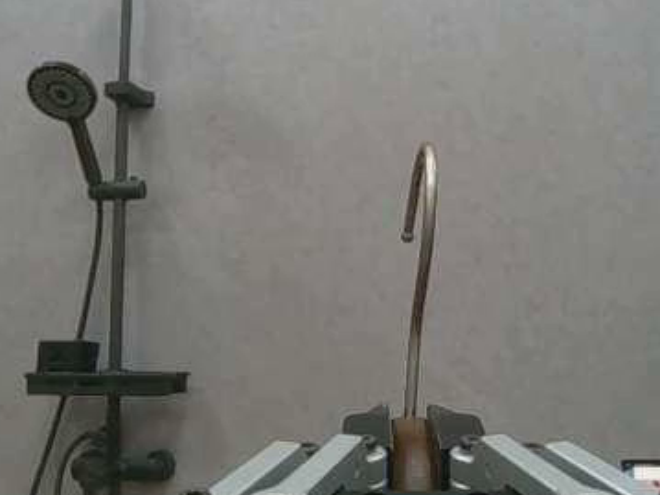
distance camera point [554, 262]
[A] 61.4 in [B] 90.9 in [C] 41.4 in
C
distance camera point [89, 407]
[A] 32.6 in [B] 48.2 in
B
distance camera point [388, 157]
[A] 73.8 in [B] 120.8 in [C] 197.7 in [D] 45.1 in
D
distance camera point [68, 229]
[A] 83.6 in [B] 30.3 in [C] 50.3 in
C
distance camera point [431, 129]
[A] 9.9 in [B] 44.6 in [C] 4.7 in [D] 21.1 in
B
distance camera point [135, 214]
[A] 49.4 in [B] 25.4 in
A
